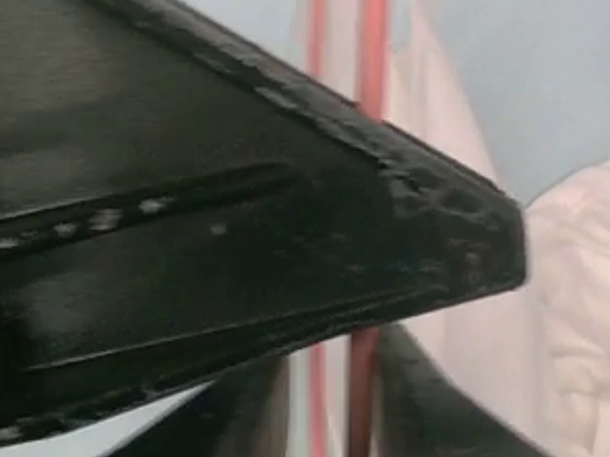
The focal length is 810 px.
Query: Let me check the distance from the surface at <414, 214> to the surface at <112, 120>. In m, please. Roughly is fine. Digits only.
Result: 0.04
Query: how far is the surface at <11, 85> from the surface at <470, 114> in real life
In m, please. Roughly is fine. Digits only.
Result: 0.37
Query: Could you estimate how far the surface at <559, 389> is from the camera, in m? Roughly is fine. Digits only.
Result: 0.38
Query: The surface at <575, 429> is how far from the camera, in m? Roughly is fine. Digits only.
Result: 0.37
